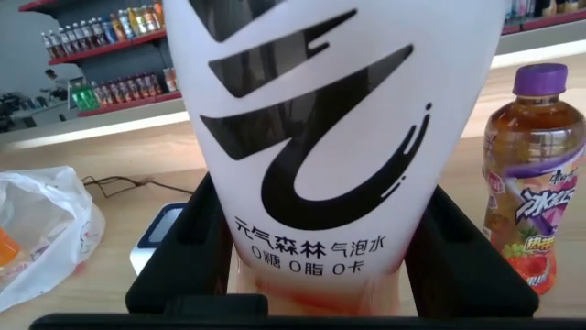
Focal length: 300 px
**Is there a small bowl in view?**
No

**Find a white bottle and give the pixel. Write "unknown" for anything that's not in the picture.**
column 339, row 137

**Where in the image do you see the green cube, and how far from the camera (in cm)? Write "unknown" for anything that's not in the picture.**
unknown

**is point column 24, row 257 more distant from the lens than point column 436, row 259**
Yes

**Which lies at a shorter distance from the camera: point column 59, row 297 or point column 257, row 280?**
Point column 257, row 280

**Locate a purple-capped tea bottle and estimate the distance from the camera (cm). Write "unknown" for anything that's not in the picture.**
column 534, row 183, 21 centimeters

